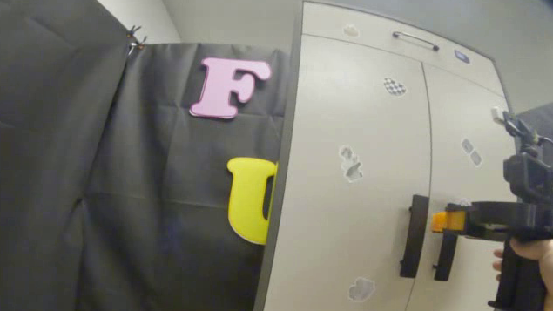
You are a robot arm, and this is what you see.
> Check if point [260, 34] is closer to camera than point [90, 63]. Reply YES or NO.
NO.
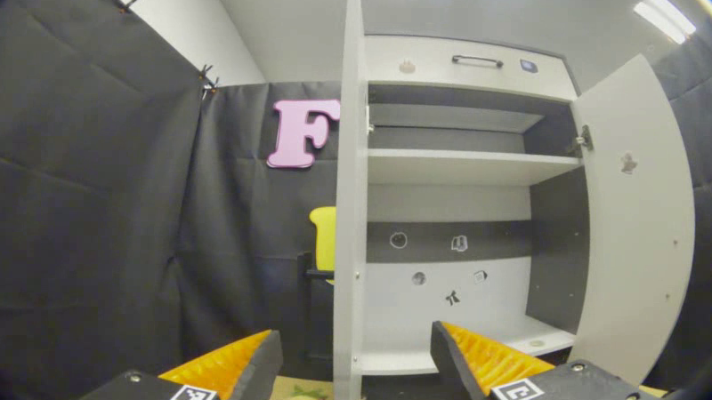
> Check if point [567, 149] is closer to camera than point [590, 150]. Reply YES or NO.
NO.
